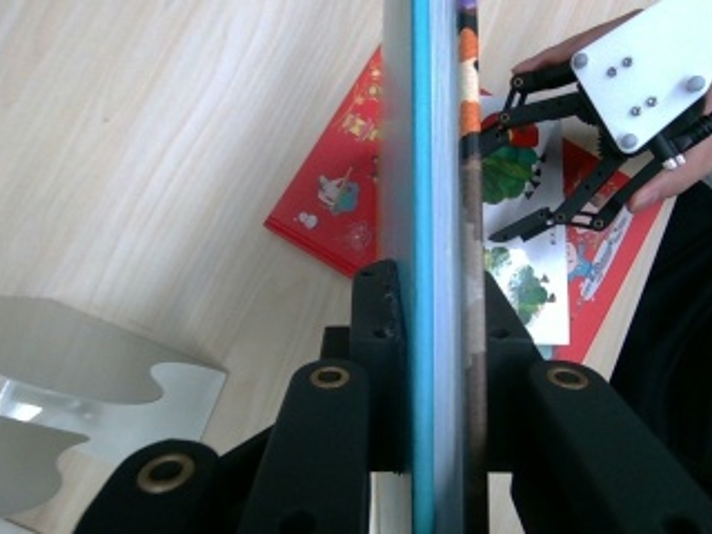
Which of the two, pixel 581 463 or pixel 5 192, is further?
pixel 5 192

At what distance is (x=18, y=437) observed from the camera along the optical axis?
301 millimetres

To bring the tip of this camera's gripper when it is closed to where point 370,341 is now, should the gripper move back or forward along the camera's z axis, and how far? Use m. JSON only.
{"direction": "back", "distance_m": 0.034}

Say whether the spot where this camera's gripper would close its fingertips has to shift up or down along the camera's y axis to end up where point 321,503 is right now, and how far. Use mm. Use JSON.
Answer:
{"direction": "down", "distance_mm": 17}

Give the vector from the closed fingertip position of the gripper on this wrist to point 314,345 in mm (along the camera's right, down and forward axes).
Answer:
(-43, 49, 234)

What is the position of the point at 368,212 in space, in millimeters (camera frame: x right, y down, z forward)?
(9, -39, 347)

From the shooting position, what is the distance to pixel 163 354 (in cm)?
31.9

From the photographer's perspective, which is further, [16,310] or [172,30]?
[172,30]

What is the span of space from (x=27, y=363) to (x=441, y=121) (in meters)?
0.20

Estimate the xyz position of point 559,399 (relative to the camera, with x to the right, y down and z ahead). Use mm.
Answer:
(28, 18, 66)

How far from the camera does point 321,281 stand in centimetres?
35.2

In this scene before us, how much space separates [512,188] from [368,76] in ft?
0.44

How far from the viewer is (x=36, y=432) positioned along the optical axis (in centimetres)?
31.9

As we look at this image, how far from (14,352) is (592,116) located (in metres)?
0.31

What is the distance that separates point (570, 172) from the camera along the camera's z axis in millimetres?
351

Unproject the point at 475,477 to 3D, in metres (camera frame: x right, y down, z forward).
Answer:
(0.017, 0.029, 0.067)

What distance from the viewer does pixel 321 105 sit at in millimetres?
368

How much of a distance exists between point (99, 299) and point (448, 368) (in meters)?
0.34

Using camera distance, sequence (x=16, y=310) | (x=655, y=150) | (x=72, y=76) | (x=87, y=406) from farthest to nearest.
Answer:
1. (x=72, y=76)
2. (x=87, y=406)
3. (x=16, y=310)
4. (x=655, y=150)

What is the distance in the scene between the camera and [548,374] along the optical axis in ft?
0.24

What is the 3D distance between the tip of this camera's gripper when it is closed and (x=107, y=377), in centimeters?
16.6

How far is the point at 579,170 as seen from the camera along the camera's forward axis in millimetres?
352

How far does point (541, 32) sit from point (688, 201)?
9.21 inches

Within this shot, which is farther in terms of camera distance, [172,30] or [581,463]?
[172,30]

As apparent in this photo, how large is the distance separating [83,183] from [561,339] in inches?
14.06

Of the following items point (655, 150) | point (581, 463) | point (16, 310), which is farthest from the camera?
point (16, 310)

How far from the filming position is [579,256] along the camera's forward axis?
349mm
